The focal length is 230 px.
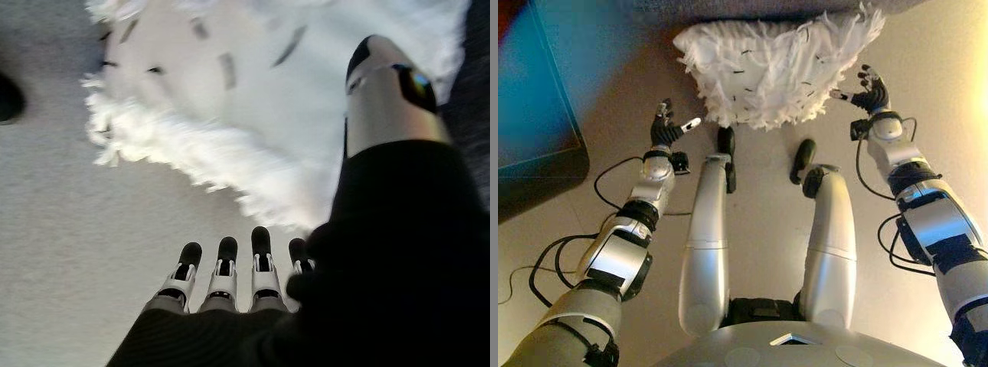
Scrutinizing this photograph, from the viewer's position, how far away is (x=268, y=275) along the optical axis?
112 mm
